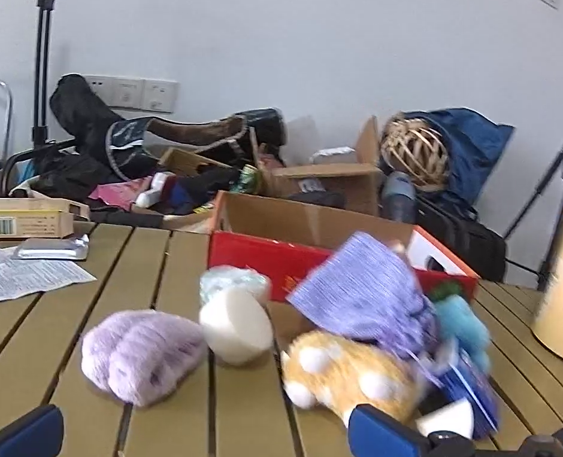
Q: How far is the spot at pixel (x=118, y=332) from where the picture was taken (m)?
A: 0.286m
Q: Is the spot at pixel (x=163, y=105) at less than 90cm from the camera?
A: no
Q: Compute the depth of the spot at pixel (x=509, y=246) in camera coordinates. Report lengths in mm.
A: 1408mm
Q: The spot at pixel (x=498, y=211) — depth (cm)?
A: 139.4cm
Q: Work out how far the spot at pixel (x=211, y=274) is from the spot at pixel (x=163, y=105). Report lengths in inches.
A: 35.0in
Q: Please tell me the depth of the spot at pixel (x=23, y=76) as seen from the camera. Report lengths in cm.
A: 107.4cm
